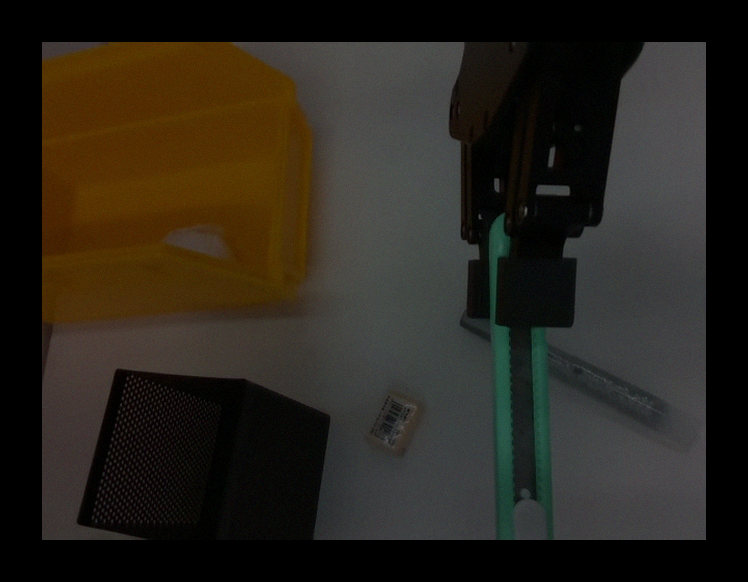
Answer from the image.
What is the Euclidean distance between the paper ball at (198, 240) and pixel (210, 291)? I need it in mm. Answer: 46
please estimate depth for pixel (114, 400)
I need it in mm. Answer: 300
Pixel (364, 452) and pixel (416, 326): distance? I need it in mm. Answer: 80
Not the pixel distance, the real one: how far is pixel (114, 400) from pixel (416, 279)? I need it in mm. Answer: 185
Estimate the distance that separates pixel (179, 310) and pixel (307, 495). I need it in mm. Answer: 153
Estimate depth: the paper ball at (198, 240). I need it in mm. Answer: 397
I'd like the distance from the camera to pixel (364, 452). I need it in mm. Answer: 365
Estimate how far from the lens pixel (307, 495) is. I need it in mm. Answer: 346
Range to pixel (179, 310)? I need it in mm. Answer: 419
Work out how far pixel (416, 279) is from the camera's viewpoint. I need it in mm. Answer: 391
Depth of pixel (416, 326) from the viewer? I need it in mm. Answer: 380
